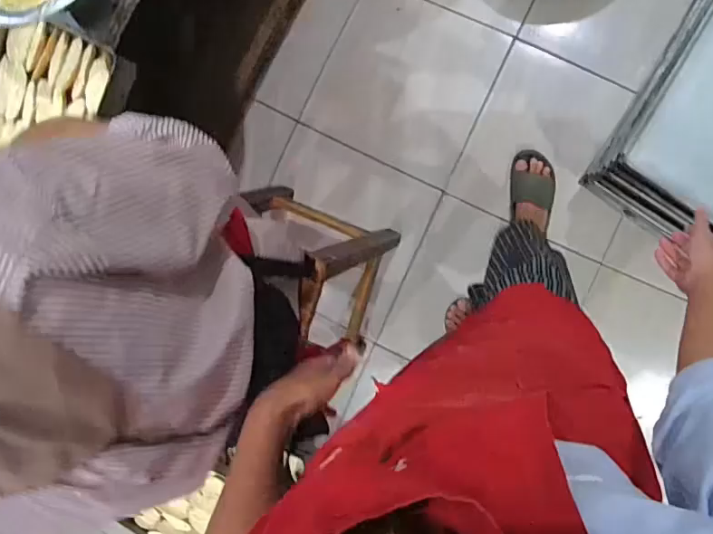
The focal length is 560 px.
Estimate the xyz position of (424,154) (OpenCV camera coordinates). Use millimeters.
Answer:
(156, -260, 1263)

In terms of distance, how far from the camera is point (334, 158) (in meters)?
1.327

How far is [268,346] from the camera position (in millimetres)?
686

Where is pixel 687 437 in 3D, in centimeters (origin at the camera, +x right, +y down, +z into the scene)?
(19.9, 12.0, 30.1)

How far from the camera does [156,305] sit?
18.59 inches

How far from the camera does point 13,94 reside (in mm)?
833

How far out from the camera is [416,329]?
132.9 cm

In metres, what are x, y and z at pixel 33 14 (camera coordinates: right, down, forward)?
(-0.486, -0.311, 0.643)

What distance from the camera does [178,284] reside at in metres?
0.509

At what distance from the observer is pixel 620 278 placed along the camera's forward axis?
1.187 metres

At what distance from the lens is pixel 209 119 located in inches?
52.87

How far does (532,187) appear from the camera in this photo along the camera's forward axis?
1196mm
